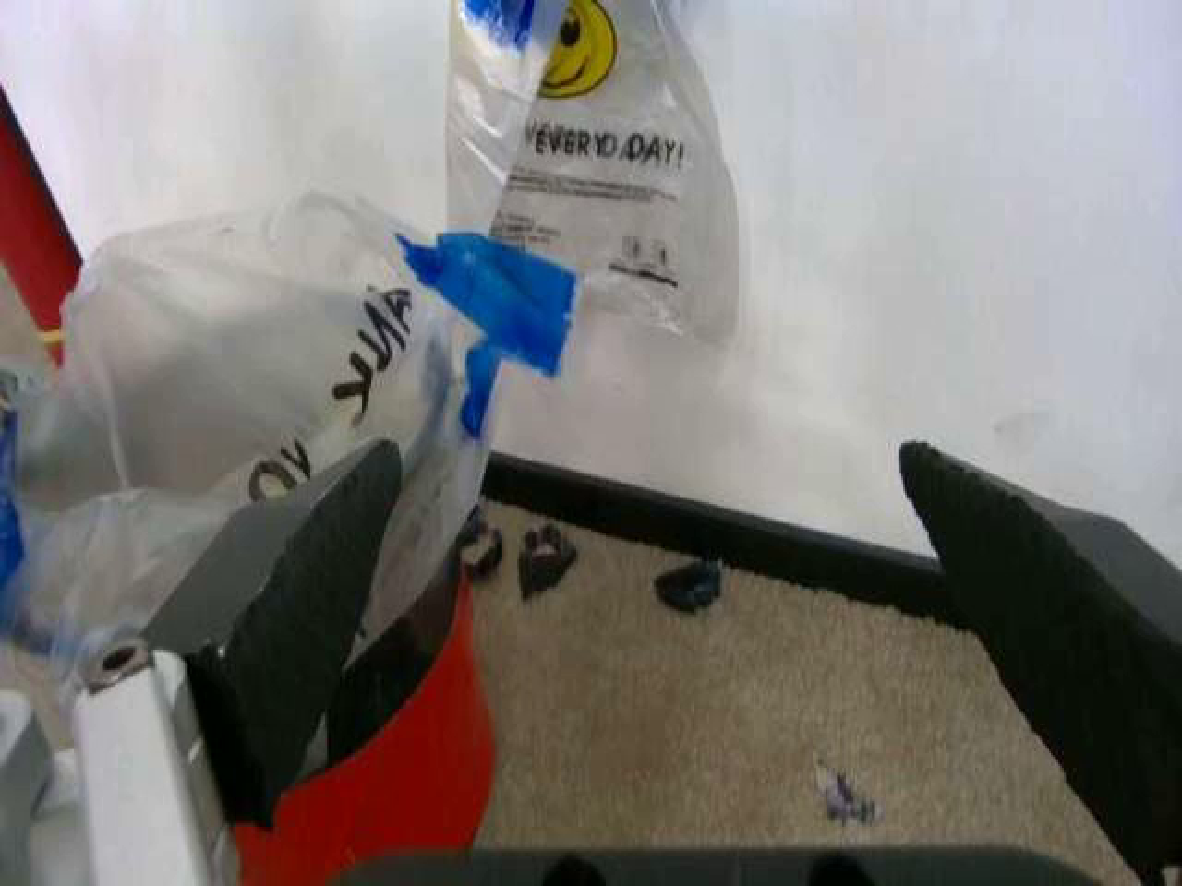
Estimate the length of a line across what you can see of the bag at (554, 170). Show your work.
Actual span ≈ 20.6 cm
Edges: (451, 170), (726, 170)
Apparent span = 726 - 451 = 275 px
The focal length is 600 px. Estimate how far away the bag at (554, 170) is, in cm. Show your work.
Depth = focal length × actual span / apparent span = 600 × 20.6 / 275 = 44.9 cm
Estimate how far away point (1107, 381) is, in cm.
39.1
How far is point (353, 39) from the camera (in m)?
0.510
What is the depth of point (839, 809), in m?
0.433
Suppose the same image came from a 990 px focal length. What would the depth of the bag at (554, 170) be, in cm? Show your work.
Depth = focal length × actual span / apparent span = 990 × 20.6 / 275 = 74.2 cm
